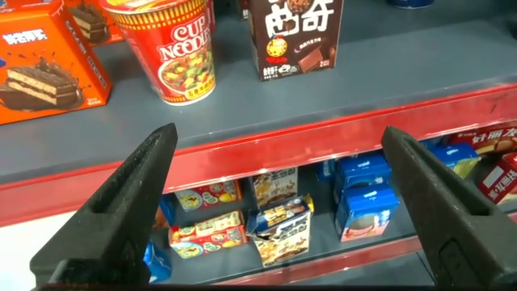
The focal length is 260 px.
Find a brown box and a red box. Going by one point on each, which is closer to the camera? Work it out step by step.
Brown box: pixel (295, 25), depth ≈ 26.3 cm
Red box: pixel (498, 185), depth ≈ 60.4 cm
Compare the depths: 26.3 < 60.4
Closer: brown box
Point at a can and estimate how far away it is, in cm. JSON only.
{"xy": [164, 25], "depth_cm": 20.6}
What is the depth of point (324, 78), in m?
0.295
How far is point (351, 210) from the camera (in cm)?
51.0
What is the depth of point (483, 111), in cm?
26.6
